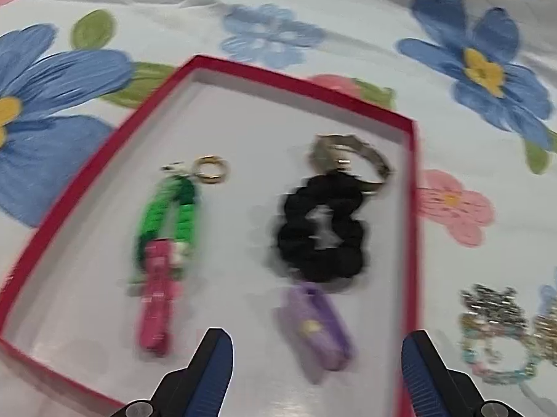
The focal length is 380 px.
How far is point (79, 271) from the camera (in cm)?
18.3
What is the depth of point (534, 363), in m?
0.236
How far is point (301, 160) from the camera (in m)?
0.288
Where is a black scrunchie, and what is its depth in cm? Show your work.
Position in the image: (335, 190)
Edges: (279, 226), (364, 226)
Span in pixels = 364 - 279 = 85 px
Physical span ≈ 5.3 cm
Distance from the camera = focal length * physical span / span in pixels = 380 * 5.3 / 85 = 23.7 cm
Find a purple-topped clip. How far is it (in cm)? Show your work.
Position in the image: (308, 310)
Edges: (294, 283), (340, 368)
Span in pixels = sqrt((340 - 294)^2 + (368 - 283)^2) = 97 px
Physical span ≈ 5.1 cm
Distance from the camera = focal length * physical span / span in pixels = 380 * 5.1 / 97 = 20.0 cm
